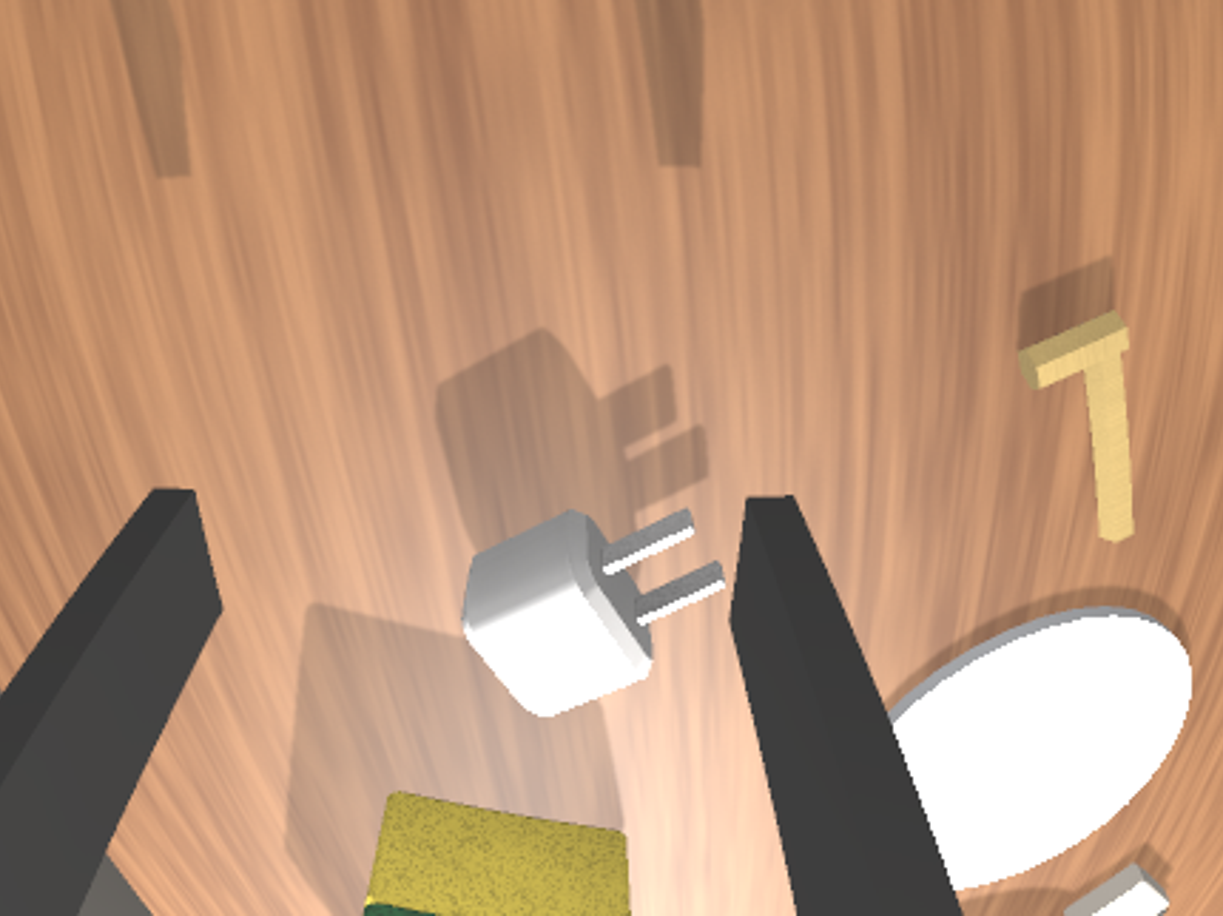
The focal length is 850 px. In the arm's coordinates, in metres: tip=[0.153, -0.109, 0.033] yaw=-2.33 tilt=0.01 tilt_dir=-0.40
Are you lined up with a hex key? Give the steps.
Hex key: at (1104, 408)
Going straight down, the gripper lands at: (487, 435)
Error right in the image ≈ 0.115 m
Error up in the image ≈ 0.010 m
Image right, in the arm's axes = (cos(yaw), sin(yaw)) = (cos(-2.33), sin(-2.33)) = (-0.688, -0.725)
Image up, in the arm's axes = (-sin(yaw), cos(yaw)) = (0.725, -0.688)
Move = error right * image right + error up * image up = 0.115 * (-0.688, -0.725) + 0.010 * (0.725, -0.688) = (-0.072, -0.090) m
Target = tip + move = (0.153, -0.109) + (-0.072, -0.090) = (0.081, -0.199) m
Distance to move = sqrt((-0.072)^2 + (-0.090)^2) = 0.115 m
Lined up (within 0.02 m)? 0.115 >= 0.02, so no
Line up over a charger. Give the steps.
Charger: at (573, 607)
Going straight down, the gripper lands at: (487, 435)
Error right in the image ≈ 0.015 m
Error up in the image ≈ -0.019 m
Image right, in the arm's axes = (cos(yaw), sin(yaw)) = (cos(-2.33), sin(-2.33)) = (-0.688, -0.725)
Image up, in the arm's axes = (-sin(yaw), cos(yaw)) = (0.725, -0.688)
Move = error right * image right + error up * image up = 0.015 * (-0.688, -0.725) + (-0.019) * (0.725, -0.688) = (-0.024, 0.002) m
Target = tip + move = (0.153, -0.109) + (-0.024, 0.002) = (0.129, -0.107) m
Distance to move = sqrt((-0.024)^2 + 0.002^2) = 0.024 m
Lined up to begin with (within 0.02 m)? 0.024 >= 0.02, so no
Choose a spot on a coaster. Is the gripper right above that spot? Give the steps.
Coaster: at (1042, 735)
Going straight down, the gripper lands at: (487, 435)
Error right in the image ≈ 0.133 m
Error up in the image ≈ -0.081 m
Image right, in the arm's axes = (cos(yaw), sin(yaw)) = (cos(-2.33), sin(-2.33)) = (-0.688, -0.725)
Image up, in the arm's axes = (-sin(yaw), cos(yaw)) = (0.725, -0.688)
Move = error right * image right + error up * image up = 0.133 * (-0.688, -0.725) + (-0.081) * (0.725, -0.688) = (-0.150, -0.041) m
Target = tip + move = (0.153, -0.109) + (-0.150, -0.041) = (0.003, -0.150) m
Distance to move = sqrt((-0.150)^2 + (-0.041)^2) = 0.156 m
Lined up (within 0.02 m)? 0.156 >= 0.02, so no
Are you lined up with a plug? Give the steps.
Plug: at (1124, 897)
Going straight down, the gripper lands at: (487, 435)
Error right in the image ≈ 0.206 m
Error up in the image ≈ -0.170 m
Image right, in the arm's axes = (cos(yaw), sin(yaw)) = (cos(-2.33), sin(-2.33)) = (-0.688, -0.725)
Image up, in the arm's axes = (-sin(yaw), cos(yaw)) = (0.725, -0.688)
Move = error right * image right + error up * image up = 0.206 * (-0.688, -0.725) + (-0.170) * (0.725, -0.688) = (-0.265, -0.032) m
Target = tip + move = (0.153, -0.109) + (-0.265, -0.032) = (-0.112, -0.141) m
Distance to move = sqrt((-0.265)^2 + (-0.032)^2) = 0.267 m
Lined up (within 0.02 m)? 0.267 >= 0.02, so no
